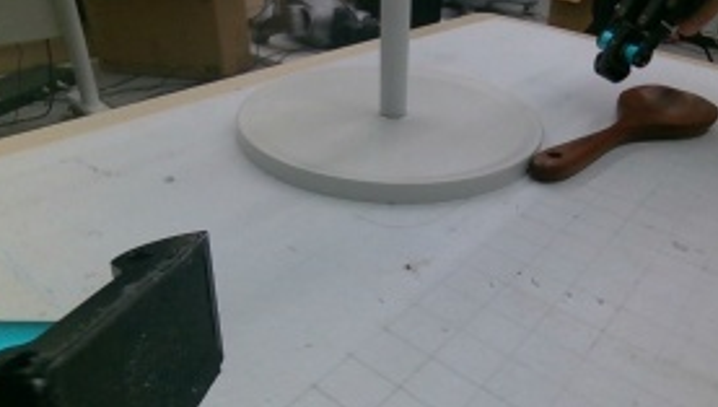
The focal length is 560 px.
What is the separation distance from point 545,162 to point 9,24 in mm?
1814

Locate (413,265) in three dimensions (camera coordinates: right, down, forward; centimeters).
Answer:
(2.7, 3.0, 26.6)

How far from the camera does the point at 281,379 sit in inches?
8.19

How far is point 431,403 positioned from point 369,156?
0.174m

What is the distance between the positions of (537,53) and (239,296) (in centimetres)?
45.8

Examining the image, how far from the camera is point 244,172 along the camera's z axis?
0.345m

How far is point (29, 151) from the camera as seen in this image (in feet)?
1.200

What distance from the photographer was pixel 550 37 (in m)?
0.641

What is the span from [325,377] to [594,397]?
0.328 ft

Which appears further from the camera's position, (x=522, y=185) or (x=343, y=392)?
(x=522, y=185)

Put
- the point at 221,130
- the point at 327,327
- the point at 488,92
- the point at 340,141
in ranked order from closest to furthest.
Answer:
1. the point at 327,327
2. the point at 340,141
3. the point at 221,130
4. the point at 488,92

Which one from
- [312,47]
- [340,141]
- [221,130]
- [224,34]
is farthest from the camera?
[312,47]

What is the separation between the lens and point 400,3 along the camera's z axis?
0.354m

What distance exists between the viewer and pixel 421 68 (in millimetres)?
486

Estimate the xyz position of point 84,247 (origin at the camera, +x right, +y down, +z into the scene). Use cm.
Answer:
(-12.7, 2.1, 28.0)

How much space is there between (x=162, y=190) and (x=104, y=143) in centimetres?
7.7

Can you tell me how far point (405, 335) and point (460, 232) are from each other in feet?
0.271

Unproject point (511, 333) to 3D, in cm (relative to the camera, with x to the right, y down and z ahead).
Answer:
(6.4, 5.4, 22.6)

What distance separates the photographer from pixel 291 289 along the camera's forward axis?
0.828ft

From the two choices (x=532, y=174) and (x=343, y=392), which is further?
(x=532, y=174)

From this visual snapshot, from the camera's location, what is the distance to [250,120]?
0.382 metres

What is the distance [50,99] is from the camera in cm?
208.1

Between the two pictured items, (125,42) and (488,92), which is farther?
(125,42)
